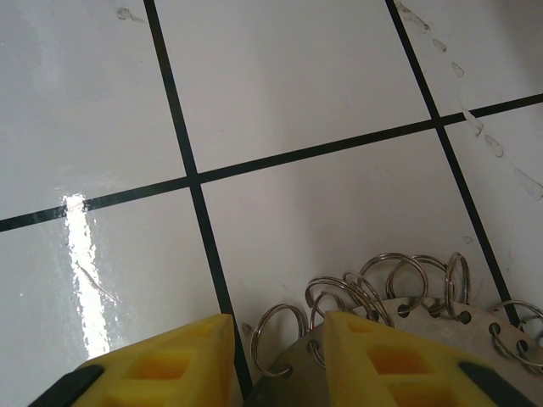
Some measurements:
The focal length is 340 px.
<question>What's the range from the camera to the surface at <327, 122>? (Unit: metres)</question>
<answer>About 0.130 meters</answer>
<question>need distance the surface at <327, 122> to the surface at <338, 287>
(Unit: metres)</question>
<answer>About 0.062 meters</answer>
<question>Estimate depth: the surface at <416, 326>. (Unit: metres)</question>
<answer>About 0.116 meters</answer>
<question>In this picture, how far from the camera is the surface at <97, 294>? (Unit: metres)</question>
<answer>About 0.107 meters</answer>
